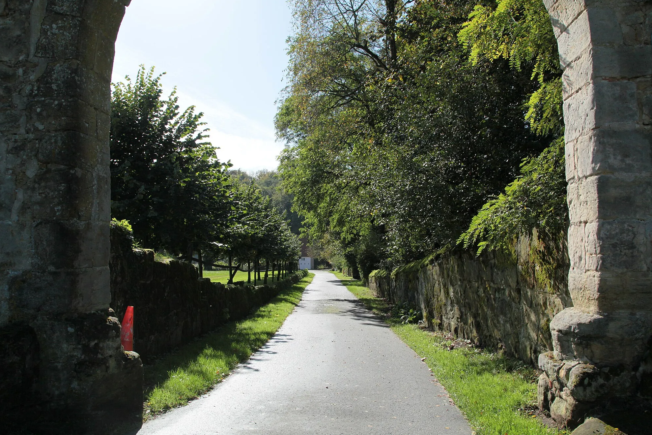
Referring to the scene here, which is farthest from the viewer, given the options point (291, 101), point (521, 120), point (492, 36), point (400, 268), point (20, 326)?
point (291, 101)

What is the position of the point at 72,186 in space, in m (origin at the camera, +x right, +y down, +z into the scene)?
(-2.17, -0.27, 3.88)

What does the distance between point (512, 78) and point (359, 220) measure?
524 inches

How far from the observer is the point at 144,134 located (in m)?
10.3

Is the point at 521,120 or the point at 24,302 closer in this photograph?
the point at 24,302

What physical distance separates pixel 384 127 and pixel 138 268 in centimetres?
909

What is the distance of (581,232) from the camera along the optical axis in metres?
4.05

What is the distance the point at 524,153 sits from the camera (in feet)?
27.0

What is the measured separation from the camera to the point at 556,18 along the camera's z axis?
4451 mm

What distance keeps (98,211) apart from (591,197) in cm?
435

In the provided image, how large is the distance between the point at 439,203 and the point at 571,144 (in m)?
5.42

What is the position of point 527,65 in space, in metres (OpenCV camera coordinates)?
(3.63, -2.73, 8.20)

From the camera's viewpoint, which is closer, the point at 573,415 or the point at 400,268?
the point at 573,415

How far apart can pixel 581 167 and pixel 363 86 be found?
52.1 ft

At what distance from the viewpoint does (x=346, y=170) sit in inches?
746

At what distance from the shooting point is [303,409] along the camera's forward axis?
514 centimetres

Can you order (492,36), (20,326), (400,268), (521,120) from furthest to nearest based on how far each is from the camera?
(400,268)
(521,120)
(492,36)
(20,326)

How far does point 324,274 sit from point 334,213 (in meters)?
56.4

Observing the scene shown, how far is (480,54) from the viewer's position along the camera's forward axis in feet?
27.4

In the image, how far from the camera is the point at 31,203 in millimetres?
3833

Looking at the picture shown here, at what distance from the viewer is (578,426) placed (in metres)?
3.69

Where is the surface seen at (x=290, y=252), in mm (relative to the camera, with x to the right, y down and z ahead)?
(-2670, 2614, 33775)

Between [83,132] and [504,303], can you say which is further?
[504,303]
